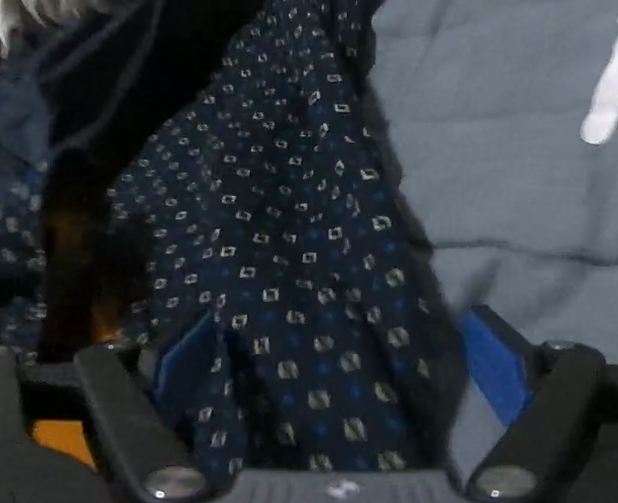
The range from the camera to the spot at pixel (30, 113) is 29.6 centimetres.
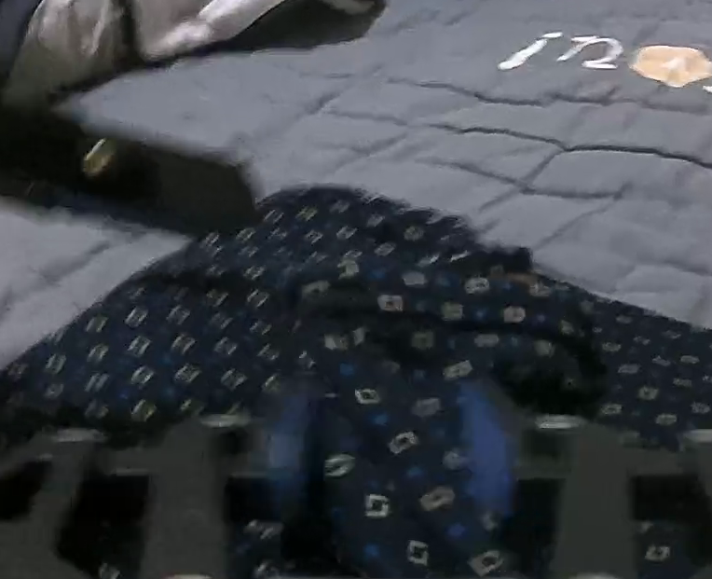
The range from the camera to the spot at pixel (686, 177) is 32.6 centimetres.
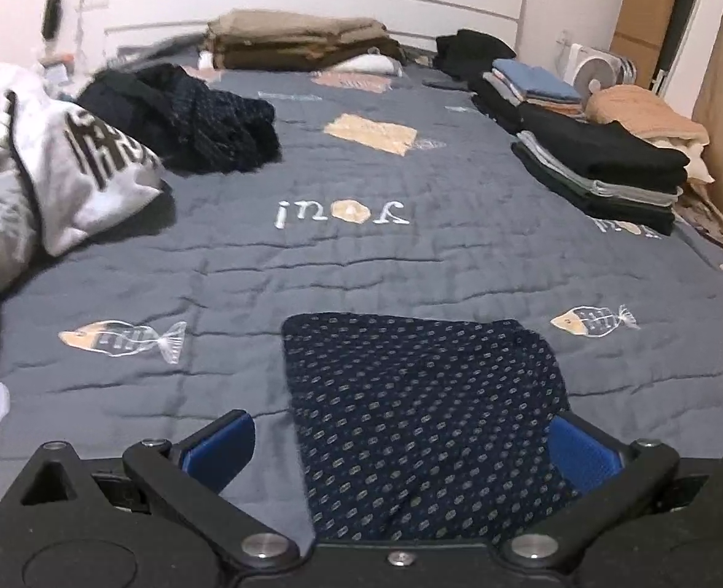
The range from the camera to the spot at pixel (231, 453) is 11.4 centimetres.
